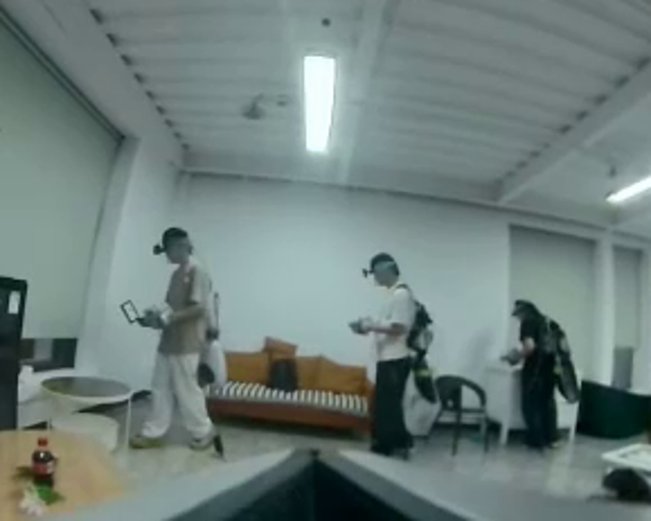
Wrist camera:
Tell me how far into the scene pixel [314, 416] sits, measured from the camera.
9.4 ft
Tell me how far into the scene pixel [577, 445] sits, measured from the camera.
9.6 ft
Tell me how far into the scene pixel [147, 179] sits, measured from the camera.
10.4 ft
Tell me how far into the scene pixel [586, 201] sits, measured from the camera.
12.5 ft
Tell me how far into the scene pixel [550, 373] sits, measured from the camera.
9.9 ft
